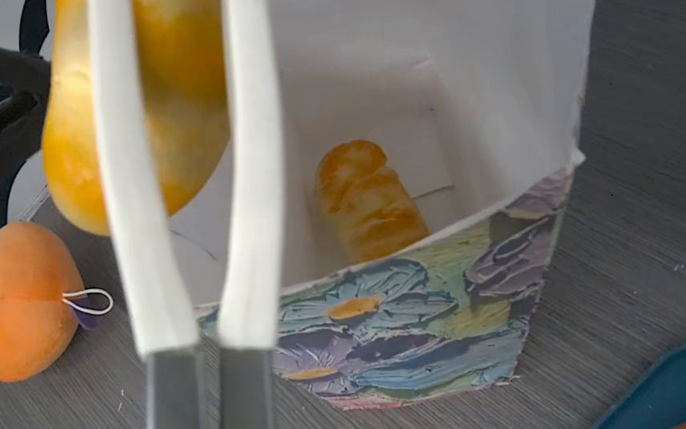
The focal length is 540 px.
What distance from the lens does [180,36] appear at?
3.48 inches

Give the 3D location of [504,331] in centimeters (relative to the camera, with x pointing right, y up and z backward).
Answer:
(6.5, -4.8, -24.9)

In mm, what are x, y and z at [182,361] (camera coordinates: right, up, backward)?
(-20, -17, -63)

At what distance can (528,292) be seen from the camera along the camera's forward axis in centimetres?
20.8

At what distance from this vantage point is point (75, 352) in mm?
439

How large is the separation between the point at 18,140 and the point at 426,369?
0.679 feet

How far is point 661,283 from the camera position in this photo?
1.277ft

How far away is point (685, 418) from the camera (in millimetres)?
353

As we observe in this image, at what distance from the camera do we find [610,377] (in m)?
0.371

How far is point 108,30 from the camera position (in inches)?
2.91

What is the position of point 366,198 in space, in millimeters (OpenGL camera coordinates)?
(11, 9, -381)

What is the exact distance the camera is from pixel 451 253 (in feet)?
0.532

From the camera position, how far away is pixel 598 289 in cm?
39.3

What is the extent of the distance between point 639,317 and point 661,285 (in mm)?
24
